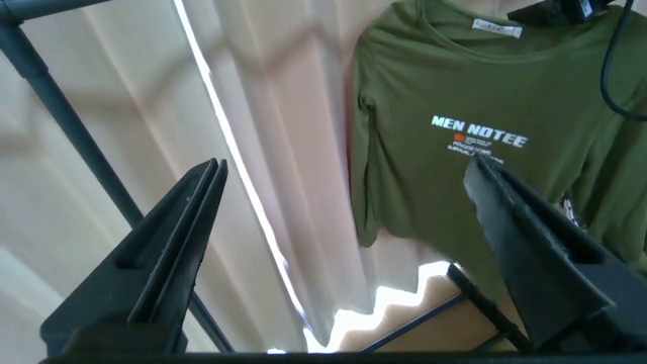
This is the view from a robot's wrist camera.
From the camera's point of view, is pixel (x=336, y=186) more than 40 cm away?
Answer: Yes.
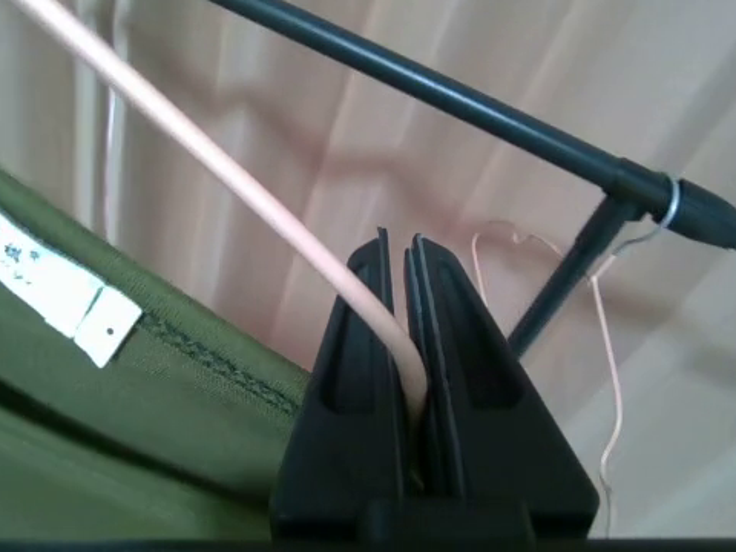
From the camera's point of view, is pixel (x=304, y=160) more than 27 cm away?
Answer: Yes.
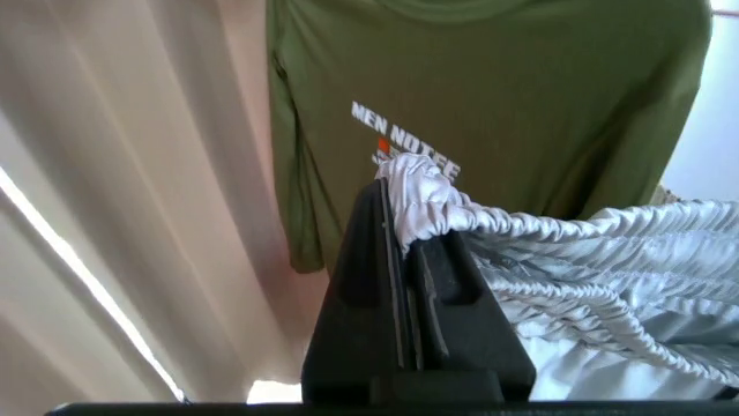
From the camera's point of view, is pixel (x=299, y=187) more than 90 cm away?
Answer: No.
